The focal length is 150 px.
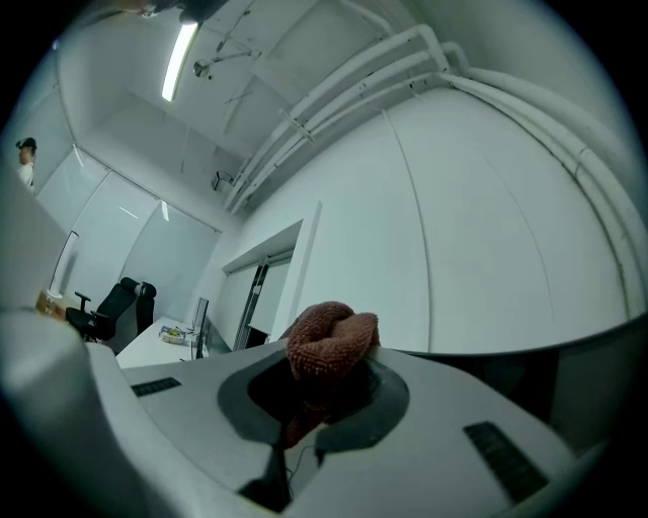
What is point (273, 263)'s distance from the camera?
4.403 ft

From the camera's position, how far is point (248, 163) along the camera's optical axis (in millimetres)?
1835

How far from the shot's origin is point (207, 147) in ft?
7.28

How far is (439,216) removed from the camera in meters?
0.35

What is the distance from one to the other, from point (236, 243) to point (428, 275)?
8.733 feet

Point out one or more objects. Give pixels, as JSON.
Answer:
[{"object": "cloth", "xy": [333, 343]}]

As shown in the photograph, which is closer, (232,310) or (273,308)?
(273,308)

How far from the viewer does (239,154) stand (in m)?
2.22

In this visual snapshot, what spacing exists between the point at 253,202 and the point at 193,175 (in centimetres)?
126.9

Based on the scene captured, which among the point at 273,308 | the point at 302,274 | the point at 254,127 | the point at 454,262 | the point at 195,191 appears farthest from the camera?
the point at 195,191

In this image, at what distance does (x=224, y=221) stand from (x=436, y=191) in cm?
300.3

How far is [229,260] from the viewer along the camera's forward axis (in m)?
2.04

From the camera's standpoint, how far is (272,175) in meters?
2.09

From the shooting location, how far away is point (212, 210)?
2323 mm

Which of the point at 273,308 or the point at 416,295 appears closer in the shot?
the point at 416,295

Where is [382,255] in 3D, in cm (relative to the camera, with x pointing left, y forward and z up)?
(-18.2, 43.6, 1.5)

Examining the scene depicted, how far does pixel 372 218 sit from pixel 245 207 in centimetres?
291.3

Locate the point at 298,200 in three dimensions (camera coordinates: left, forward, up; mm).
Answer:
(177, 1136, 465)
